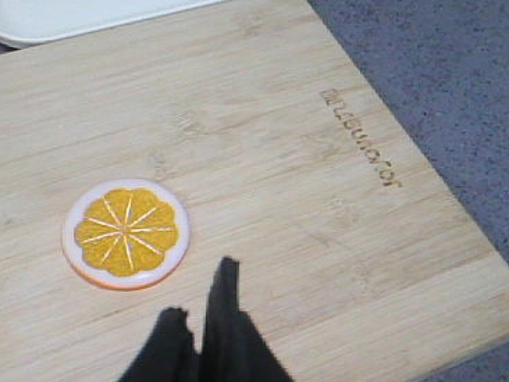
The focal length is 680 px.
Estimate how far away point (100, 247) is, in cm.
30.3
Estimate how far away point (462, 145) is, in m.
0.37
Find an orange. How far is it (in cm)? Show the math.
Pixel: (124, 234)
Edges: (63, 234), (188, 234)
Size in the image = 188 - 63 = 125 px
True size ≈ 5.6 cm
Distance = focal length · true size / size in the image = 680 · 5.6 / 125 = 30.5 cm
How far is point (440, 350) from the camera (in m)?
0.29
